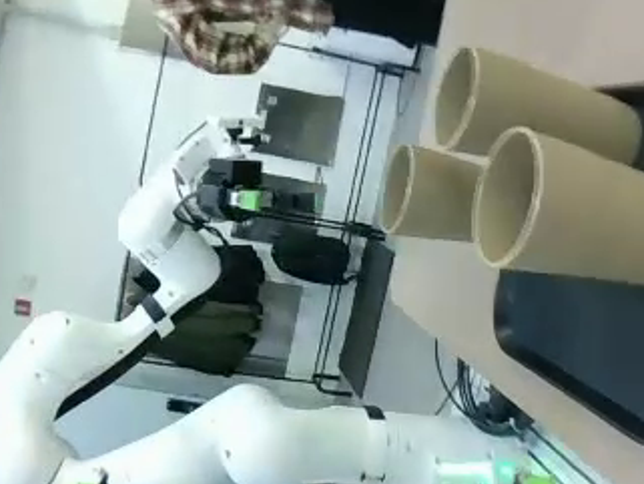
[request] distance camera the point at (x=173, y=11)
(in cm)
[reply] 226.2 centimetres
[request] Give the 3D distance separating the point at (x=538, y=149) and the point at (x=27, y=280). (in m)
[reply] 4.320 metres
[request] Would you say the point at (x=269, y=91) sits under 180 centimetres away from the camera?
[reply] no
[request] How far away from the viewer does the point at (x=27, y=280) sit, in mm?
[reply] 4246 millimetres
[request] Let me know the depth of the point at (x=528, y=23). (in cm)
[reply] 81.4 centimetres
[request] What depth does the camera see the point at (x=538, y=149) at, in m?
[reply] 0.401 metres
